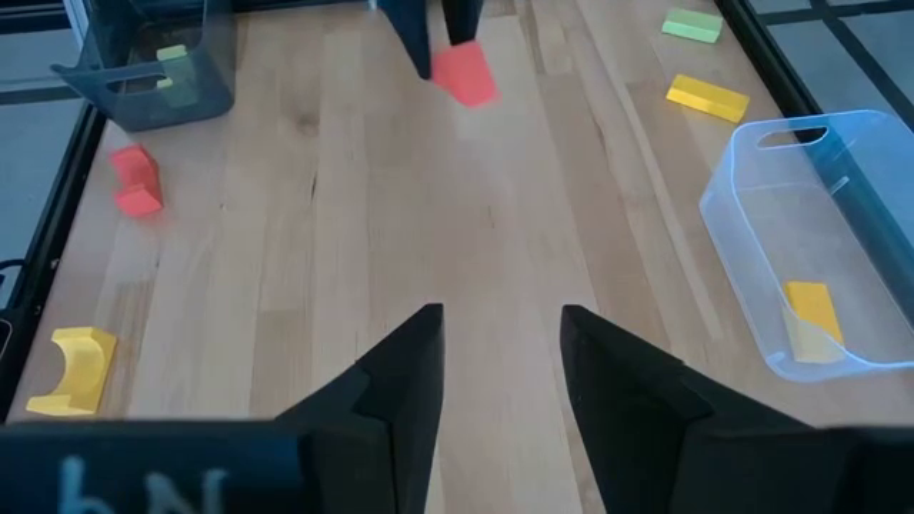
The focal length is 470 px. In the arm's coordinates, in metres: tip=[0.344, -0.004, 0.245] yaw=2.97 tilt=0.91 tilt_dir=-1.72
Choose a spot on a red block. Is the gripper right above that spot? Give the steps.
Red block: pixel (461, 73)
Spot straight below the gripper: (484, 471)
Offset right in the picture ≈ -0.009 m
Offset up in the picture ≈ 0.227 m
Picture right, in the arm's axes = (cos(yaw), sin(yaw)) = (cos(2.97), sin(2.97)) = (-0.985, 0.171)
Picture up, in the arm's axes = (-sin(yaw), cos(yaw)) = (-0.171, -0.985)
Move = offset right × picture right + offset up × picture up = -0.009 × (-0.985, 0.171) + 0.227 × (-0.171, -0.985) = (-0.030, -0.225) m
Target = tip + move = (0.344, -0.004) + (-0.030, -0.225) = (0.314, -0.229) m
Length of the move = √((-0.030)² + (-0.225)²) = 0.227 m
Lined up (within 0.02 m)? 0.227 ≥ 0.02, so no
